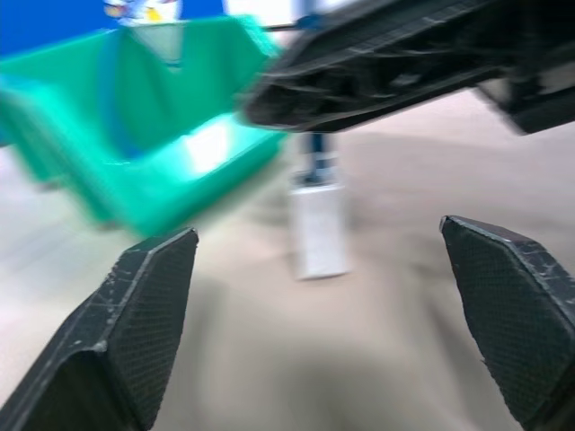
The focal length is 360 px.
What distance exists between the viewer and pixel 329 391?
0.087 meters

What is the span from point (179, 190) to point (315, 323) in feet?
0.256

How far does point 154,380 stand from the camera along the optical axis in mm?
70

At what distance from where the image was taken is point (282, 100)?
0.087 m

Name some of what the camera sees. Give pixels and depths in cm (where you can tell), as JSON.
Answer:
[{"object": "white coupler", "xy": [316, 229], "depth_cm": 12.4}, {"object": "bin", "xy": [136, 143]}]

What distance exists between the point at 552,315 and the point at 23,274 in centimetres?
17.3

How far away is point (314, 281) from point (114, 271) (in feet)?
0.214

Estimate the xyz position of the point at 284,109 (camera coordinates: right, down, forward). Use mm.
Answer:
(-1, -27, 89)

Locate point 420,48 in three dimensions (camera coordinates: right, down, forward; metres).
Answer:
(0.028, -0.035, 0.073)

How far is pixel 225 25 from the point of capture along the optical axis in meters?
0.172

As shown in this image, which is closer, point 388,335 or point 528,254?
point 528,254

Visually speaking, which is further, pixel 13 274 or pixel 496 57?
pixel 13 274

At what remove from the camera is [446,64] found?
76mm

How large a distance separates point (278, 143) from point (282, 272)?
0.280ft

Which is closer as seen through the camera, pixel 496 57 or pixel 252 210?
pixel 496 57

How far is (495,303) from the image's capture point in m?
0.075

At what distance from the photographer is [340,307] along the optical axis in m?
0.107

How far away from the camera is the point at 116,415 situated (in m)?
0.060
